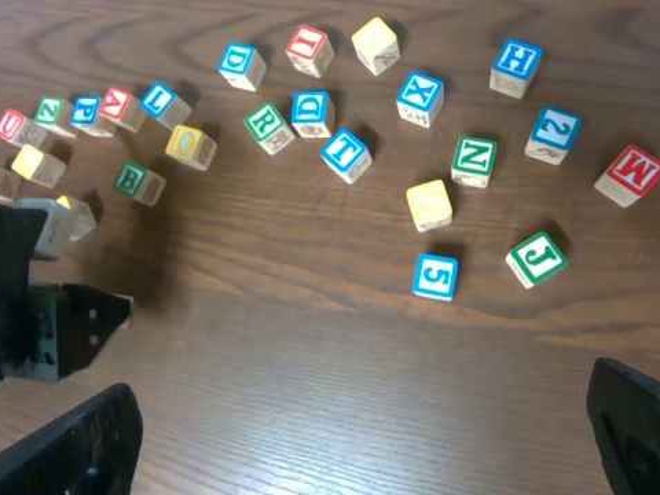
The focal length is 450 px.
1. Scanning the photo from left to right, which object comes up first: the red-lettered cube at column 635, row 171 or the block at column 345, row 153?
the block
2. Starting your eye at the red-lettered cube at column 635, row 171 in the image and moving it to the block at column 345, row 153, does your gaze move right or left?
left
